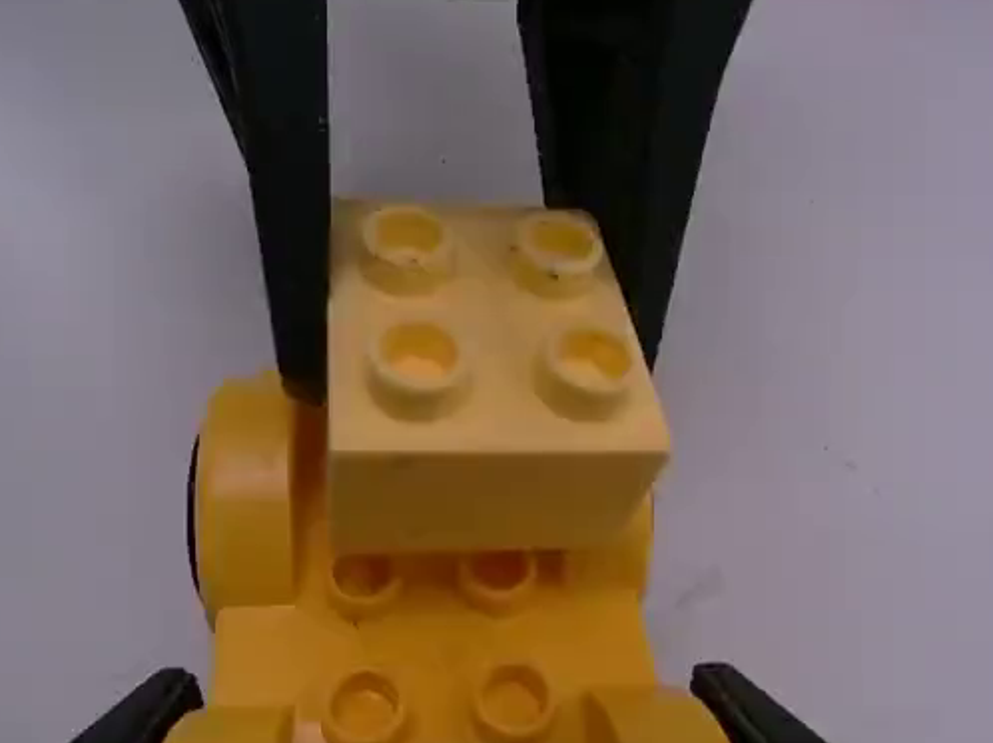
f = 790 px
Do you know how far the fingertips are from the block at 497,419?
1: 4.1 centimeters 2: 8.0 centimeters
1
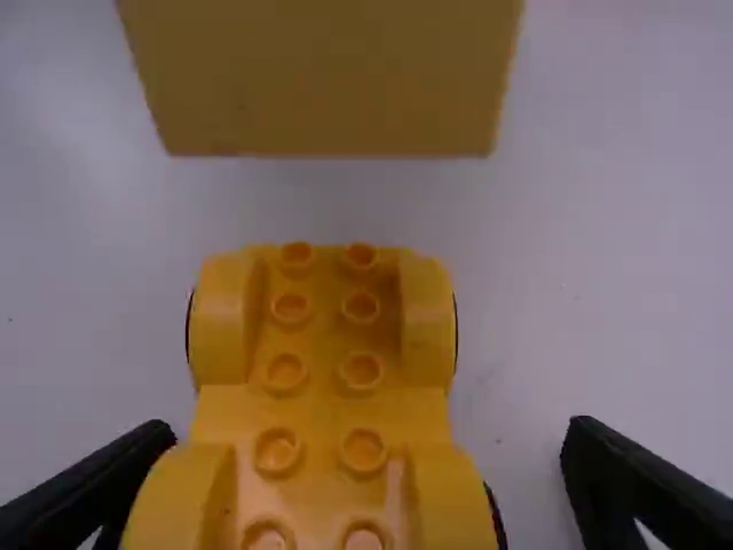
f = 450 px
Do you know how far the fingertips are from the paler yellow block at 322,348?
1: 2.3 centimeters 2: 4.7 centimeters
1
